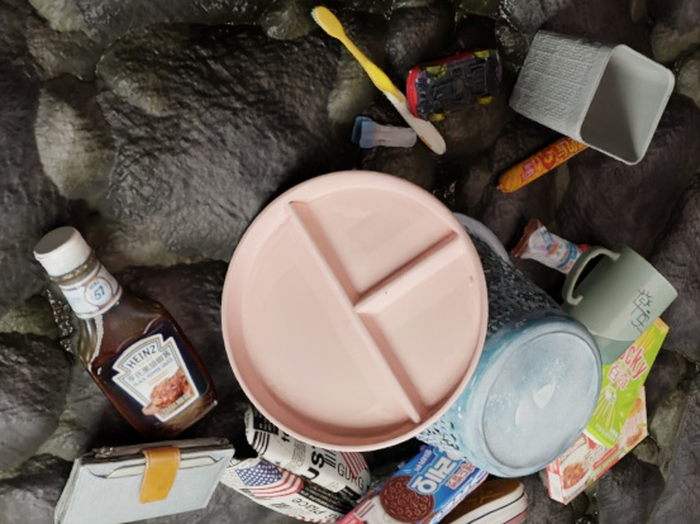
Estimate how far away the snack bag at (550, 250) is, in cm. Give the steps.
Endpoints: (521, 235), (576, 262)
Physical size ≈ 6.2 cm
Size in the image = √((576 − 521)² + (262 − 235)²) = 61 px
Focal length ≈ 1160 px
Depth = focal length × physical size / size in the image = 1160 × 6.2 / 61 = 117.9 cm
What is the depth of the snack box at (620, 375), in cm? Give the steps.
Endpoints: (656, 320), (599, 445)
Physical size ≈ 14.9 cm
Size in the image = √((656 − 599)² + (445 − 320)²) = 137 px
Depth = focal length × physical size / size in the image = 1160 × 14.9 / 137 = 126.2 cm
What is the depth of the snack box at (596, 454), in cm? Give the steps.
Endpoints: (547, 494), (646, 409)
Physical size ≈ 14.7 cm
Size in the image = √((646 − 547)² + (494 − 409)²) = 130 px
Depth = focal length × physical size / size in the image = 1160 × 14.7 / 130 = 131.2 cm
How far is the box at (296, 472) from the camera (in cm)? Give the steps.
Endpoints: (244, 432), (370, 486)
Physical size ≈ 12.7 cm
Size in the image = √((370 − 244)² + (486 − 432)²) = 137 px
Depth = focal length × physical size / size in the image = 1160 × 12.7 / 137 = 107.5 cm
